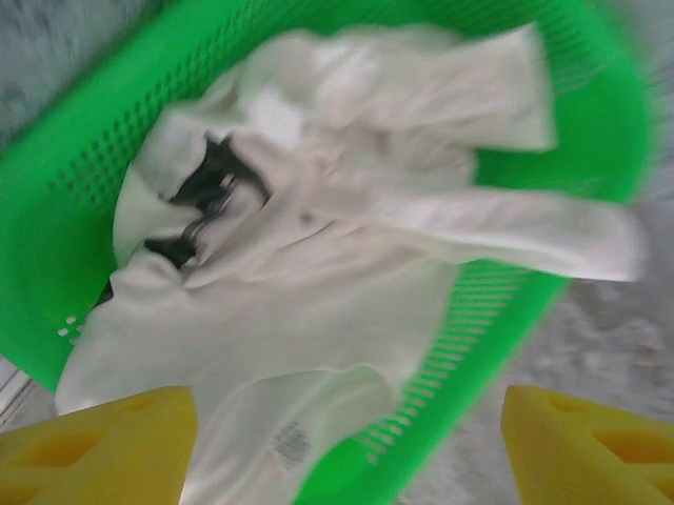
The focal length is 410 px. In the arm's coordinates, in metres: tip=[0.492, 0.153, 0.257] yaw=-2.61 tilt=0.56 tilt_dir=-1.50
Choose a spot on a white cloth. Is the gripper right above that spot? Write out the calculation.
White cloth: pixel (298, 316)
Going straight down, the gripper lands at: (273, 321)
Error right in the picture ≈ 0.018 m
Error up in the picture ≈ 0.002 m
Picture right, in the arm's axes = (cos(yaw), sin(yaw)) = (cos(-2.61), sin(-2.61)) = (-0.862, -0.507)
Picture up, in the arm's axes = (-sin(yaw), cos(yaw)) = (0.507, -0.862)
Move = error right * picture right + error up * picture up = 0.018 * (-0.862, -0.507) + 0.002 * (0.507, -0.862) = (-0.015, -0.011) m
New position = tip + move = (0.492, 0.153) + (-0.015, -0.011) = (0.477, 0.142) m
Distance to move = sqrt((-0.015)^2 + (-0.011)^2) = 0.019 m
Lined up (within 0.02 m)? 0.019 < 0.02, so yes
